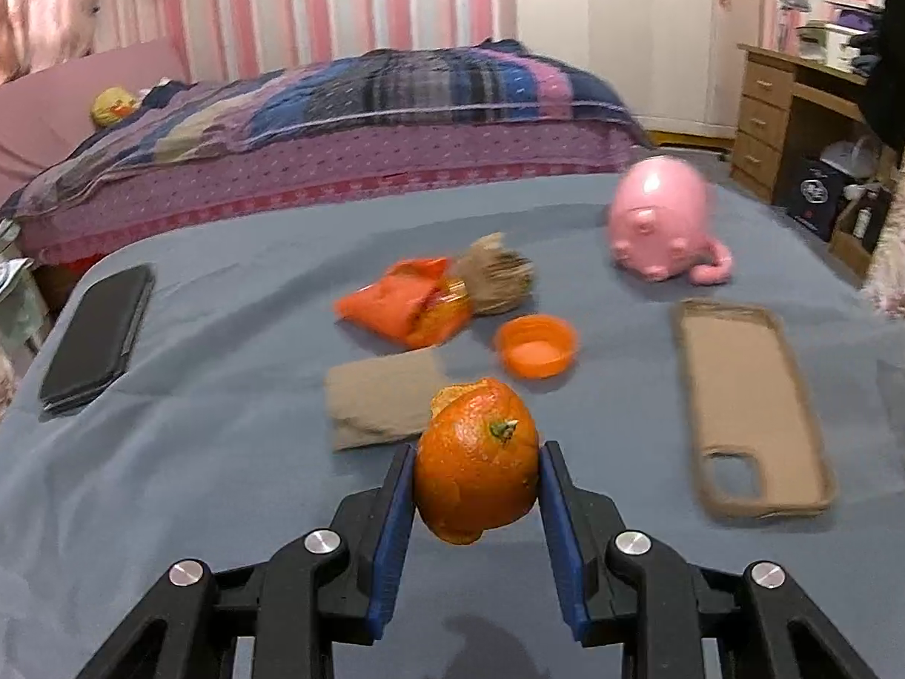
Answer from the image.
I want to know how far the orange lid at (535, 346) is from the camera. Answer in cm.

Looks like 25.1 centimeters.

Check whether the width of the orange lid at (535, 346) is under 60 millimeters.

yes

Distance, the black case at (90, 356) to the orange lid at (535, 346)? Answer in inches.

Roughly 12.0 inches in a straight line.

